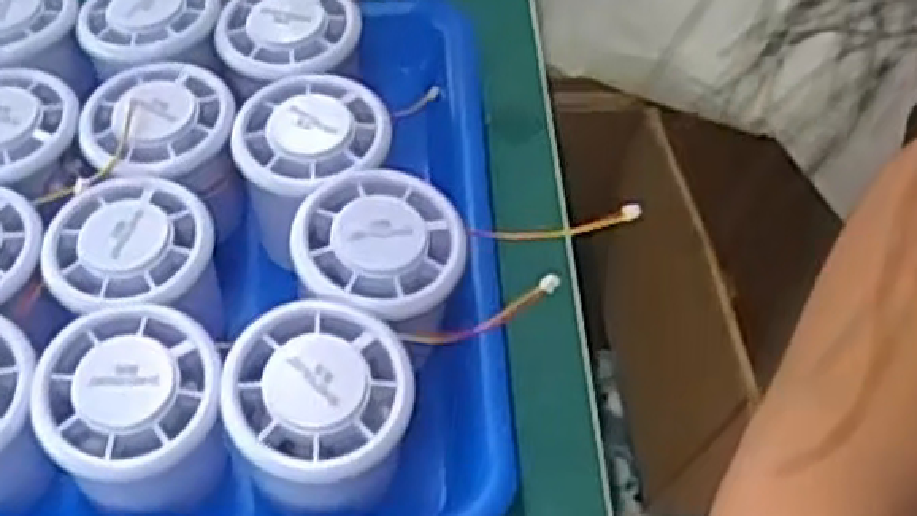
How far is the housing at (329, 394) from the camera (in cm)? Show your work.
Edges: (317, 300), (317, 514)
True span ≈ 6.6 cm
Span in pixels = 514 - 300 = 214 px
Focal length ≈ 1170 px
Depth = focal length · true span / span in pixels = 1170 · 6.6 / 214 = 36.1 cm
